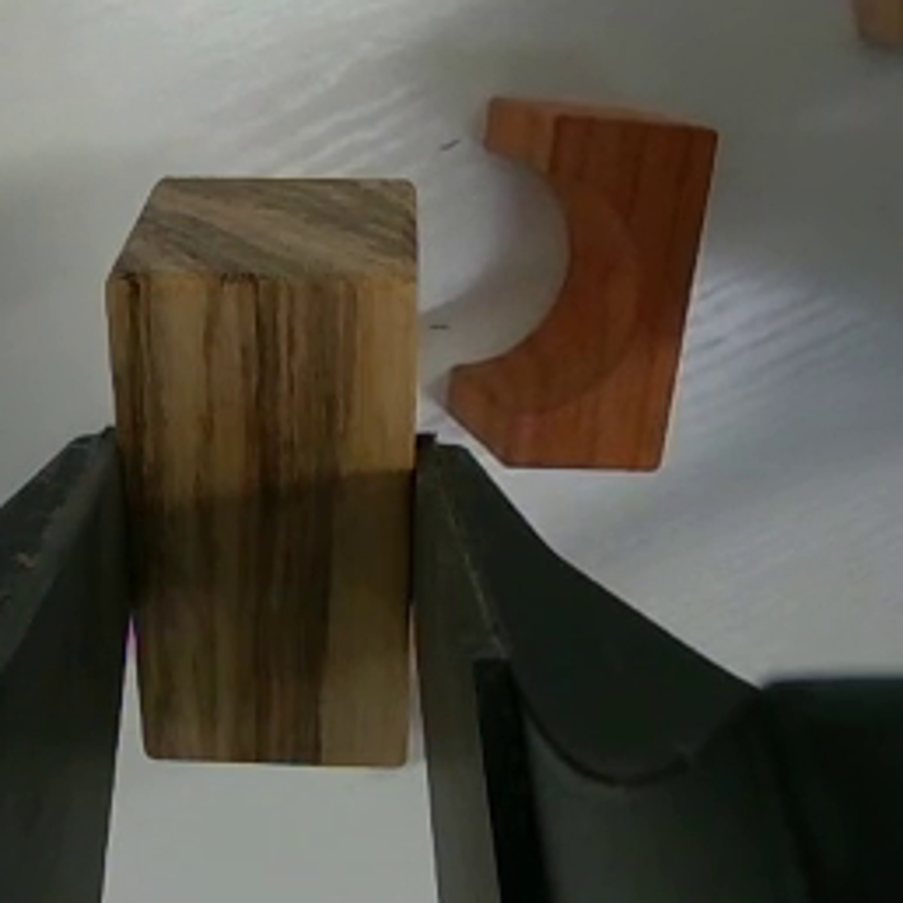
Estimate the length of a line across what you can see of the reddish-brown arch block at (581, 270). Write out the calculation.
Real size ≈ 6.1 cm
Edges: (553, 467), (605, 110)
Size in pixels = √((605 − 553)² + (467 − 110)²) = 361 px
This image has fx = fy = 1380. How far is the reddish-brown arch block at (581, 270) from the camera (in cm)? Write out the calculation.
Distance = focal length × real size / size in pixels = 1380 × 6.1 / 361 = 23.3 cm
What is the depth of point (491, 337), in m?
0.25
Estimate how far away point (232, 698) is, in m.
0.15
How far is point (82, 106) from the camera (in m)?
0.23
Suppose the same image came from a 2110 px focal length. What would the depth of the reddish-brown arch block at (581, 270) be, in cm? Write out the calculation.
Distance = focal length × real size / size in pixels = 2110 × 6.1 / 361 = 35.7 cm
